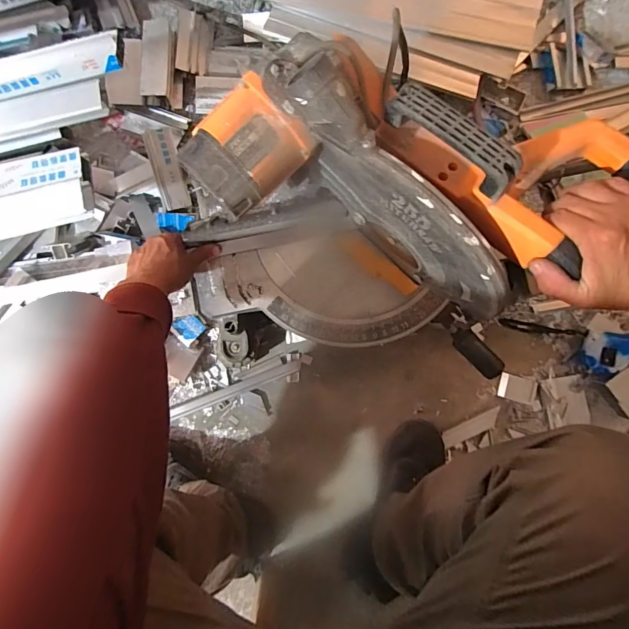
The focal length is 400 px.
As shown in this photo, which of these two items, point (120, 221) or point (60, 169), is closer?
point (60, 169)

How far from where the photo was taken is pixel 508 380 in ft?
2.422

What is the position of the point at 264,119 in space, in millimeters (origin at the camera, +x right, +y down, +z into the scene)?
(-51, -194, 376)

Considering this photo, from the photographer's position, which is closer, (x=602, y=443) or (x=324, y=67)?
(x=324, y=67)

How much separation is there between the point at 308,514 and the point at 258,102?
670 millimetres

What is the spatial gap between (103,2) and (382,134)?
664 mm

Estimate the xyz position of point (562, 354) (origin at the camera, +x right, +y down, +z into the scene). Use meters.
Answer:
(0.440, 0.065, 0.748)

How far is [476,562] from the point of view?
418mm

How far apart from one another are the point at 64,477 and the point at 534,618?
38.4cm

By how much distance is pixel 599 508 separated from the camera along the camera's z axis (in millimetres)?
338

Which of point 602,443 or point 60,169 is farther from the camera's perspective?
point 60,169

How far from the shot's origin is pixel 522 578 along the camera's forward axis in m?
0.374

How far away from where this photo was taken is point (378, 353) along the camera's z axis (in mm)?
740

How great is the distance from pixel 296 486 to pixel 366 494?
0.403 ft

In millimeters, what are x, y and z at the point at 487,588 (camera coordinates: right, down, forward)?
(154, 242, 397)

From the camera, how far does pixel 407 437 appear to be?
27.54 inches

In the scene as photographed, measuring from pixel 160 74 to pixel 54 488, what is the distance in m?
0.668

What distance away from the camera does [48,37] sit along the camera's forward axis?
2.127 feet

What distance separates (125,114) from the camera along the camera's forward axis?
68.5 centimetres

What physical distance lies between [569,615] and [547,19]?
90.9cm

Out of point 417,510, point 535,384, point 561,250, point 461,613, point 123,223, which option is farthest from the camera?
point 535,384

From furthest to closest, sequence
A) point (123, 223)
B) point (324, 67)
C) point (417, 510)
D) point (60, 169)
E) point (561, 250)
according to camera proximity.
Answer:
point (123, 223) > point (417, 510) > point (60, 169) > point (561, 250) > point (324, 67)

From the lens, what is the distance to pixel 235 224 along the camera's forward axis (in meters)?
0.525
